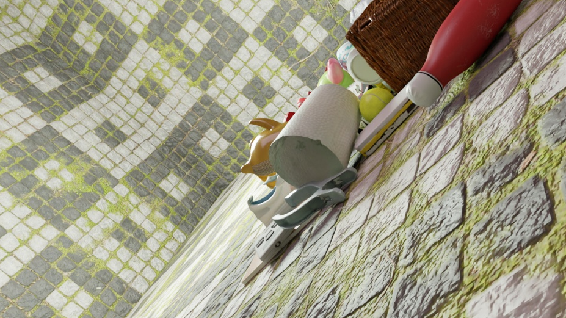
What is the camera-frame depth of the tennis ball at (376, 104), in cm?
99.0
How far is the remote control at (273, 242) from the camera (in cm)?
99.0
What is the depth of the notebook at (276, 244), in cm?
101.5
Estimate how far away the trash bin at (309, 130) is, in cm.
98.1
